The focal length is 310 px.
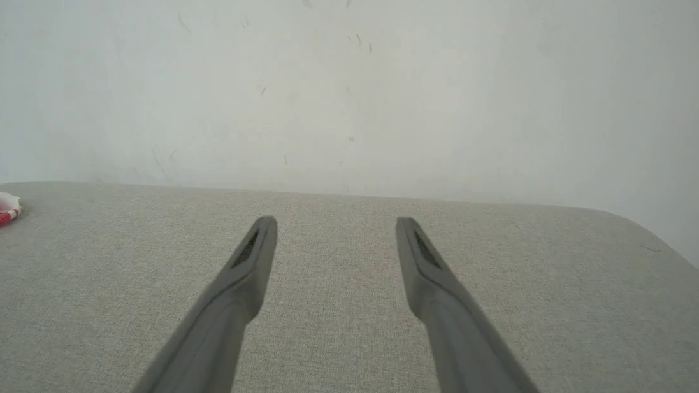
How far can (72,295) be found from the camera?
0.887ft

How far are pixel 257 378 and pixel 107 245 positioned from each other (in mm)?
243

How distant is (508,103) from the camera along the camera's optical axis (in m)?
0.51

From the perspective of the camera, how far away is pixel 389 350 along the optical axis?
24.5 cm

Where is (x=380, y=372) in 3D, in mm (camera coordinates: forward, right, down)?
(230, 21, 127)

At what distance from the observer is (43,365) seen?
216 millimetres

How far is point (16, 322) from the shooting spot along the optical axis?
9.60 inches

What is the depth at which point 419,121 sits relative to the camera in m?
0.54

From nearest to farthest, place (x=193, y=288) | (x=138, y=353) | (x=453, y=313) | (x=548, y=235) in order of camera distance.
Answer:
(x=453, y=313), (x=138, y=353), (x=193, y=288), (x=548, y=235)

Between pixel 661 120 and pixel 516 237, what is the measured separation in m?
0.38

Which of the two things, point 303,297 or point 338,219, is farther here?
point 338,219

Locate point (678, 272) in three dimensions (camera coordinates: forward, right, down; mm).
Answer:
(352, 369, 85)

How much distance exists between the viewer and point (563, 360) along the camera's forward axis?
9.72 inches

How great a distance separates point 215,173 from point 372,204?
35.6 cm

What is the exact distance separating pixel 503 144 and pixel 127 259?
0.57 m

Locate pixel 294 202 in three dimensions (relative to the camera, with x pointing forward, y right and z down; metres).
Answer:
(0.440, -0.080, 0.009)

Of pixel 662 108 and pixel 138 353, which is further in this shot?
pixel 662 108

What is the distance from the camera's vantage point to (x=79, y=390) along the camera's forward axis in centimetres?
20.6

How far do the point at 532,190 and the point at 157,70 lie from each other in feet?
2.32

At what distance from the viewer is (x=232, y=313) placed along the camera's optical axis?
0.08m

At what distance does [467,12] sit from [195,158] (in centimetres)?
53.6

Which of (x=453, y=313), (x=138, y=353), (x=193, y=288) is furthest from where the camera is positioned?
(x=193, y=288)
